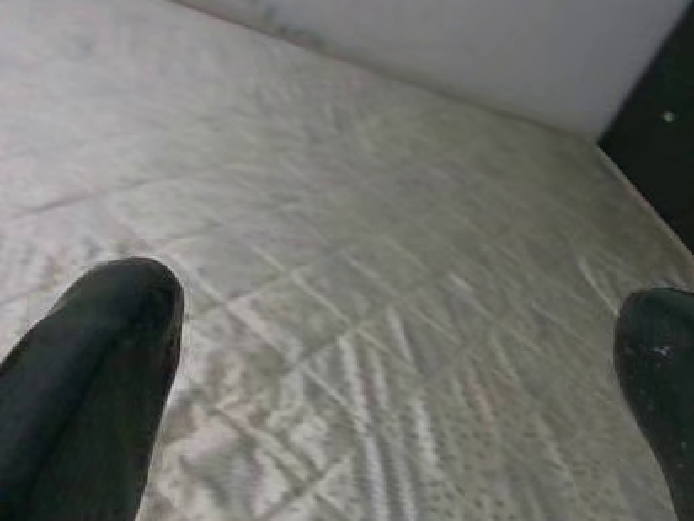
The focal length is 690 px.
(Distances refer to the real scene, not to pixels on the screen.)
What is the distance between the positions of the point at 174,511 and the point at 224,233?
1.121 ft

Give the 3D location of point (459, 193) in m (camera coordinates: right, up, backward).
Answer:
(0.177, 0.104, -1.073)

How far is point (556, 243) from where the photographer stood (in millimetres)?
1075

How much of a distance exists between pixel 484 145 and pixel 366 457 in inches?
32.40

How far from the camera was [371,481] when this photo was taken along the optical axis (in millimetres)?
568

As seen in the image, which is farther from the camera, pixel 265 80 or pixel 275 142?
pixel 265 80

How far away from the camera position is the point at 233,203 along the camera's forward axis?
31.73 inches

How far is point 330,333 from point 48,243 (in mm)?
281

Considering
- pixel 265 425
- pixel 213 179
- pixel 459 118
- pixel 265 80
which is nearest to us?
pixel 265 425

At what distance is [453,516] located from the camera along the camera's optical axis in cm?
57.3

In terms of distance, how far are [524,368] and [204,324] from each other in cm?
37.1

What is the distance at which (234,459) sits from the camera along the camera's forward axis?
0.534 metres

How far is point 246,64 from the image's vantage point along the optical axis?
3.704ft

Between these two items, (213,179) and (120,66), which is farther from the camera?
(120,66)

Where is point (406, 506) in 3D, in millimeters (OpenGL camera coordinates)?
(50, -203, -562)

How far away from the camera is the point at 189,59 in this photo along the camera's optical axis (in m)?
1.061

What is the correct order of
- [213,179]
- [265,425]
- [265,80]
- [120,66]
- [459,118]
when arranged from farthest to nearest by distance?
1. [459,118]
2. [265,80]
3. [120,66]
4. [213,179]
5. [265,425]

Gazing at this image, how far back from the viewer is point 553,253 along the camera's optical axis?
1.042 m

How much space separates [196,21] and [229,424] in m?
0.851

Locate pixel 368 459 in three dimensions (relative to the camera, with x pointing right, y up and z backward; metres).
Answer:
(0.019, -0.171, -0.585)

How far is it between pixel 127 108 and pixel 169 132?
63 mm

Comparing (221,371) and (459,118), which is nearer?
(221,371)

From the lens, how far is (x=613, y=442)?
0.741 m
